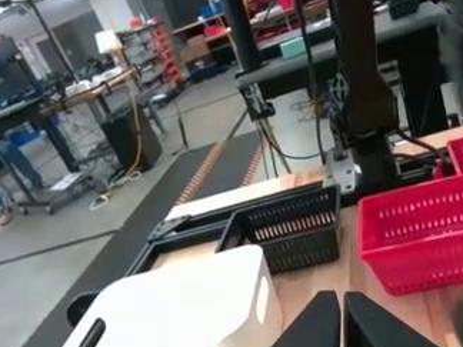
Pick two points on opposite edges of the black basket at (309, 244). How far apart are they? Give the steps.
Actual size ≈ 16.4 cm
Edges: (218, 250), (337, 222)
Size in the image = √((337 − 218)² + (250 − 222)²) = 122 px
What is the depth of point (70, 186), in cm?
462.3
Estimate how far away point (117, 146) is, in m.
4.589
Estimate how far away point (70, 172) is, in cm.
476.0
